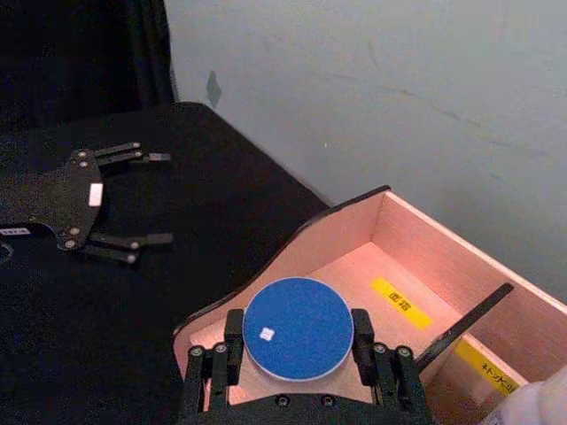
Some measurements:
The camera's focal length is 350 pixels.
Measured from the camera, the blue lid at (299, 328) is 14.8 cm away.
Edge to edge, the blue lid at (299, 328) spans 4.7 cm.
